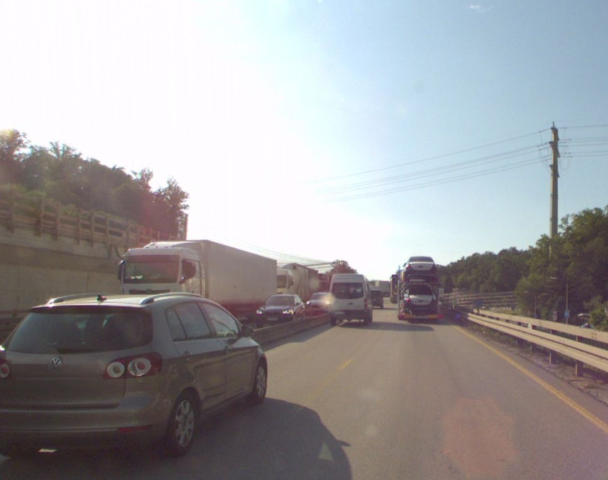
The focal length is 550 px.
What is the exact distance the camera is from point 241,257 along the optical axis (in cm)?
3062

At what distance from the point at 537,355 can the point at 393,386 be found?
18.8 ft

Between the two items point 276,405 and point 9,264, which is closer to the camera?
point 276,405

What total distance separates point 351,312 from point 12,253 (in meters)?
14.1

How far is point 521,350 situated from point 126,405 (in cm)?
1129

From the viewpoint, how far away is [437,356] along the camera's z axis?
41.6ft

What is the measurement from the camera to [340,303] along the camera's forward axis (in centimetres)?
2681

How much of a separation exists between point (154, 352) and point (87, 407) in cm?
80

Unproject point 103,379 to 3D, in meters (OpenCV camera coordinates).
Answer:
(-1.51, 1.10, 4.64)

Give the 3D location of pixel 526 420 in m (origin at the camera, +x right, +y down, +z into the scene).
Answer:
(2.61, 2.08, 5.89)

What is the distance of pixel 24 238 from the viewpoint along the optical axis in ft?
82.3

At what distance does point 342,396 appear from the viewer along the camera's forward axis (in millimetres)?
8119

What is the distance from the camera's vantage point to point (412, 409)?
23.2ft

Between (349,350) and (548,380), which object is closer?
(548,380)

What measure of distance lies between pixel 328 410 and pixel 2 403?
12.3 ft

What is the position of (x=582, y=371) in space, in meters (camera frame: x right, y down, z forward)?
(5.29, 2.44, 9.40)

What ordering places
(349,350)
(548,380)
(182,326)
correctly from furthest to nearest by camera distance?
(349,350)
(548,380)
(182,326)

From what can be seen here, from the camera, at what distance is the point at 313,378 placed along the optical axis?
1023 centimetres

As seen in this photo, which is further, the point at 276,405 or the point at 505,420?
the point at 276,405

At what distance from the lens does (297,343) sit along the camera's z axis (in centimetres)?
1797

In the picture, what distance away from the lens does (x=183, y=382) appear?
18.5 feet

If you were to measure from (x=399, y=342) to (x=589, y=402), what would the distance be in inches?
411

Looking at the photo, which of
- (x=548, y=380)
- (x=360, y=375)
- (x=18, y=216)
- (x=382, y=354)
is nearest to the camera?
(x=548, y=380)
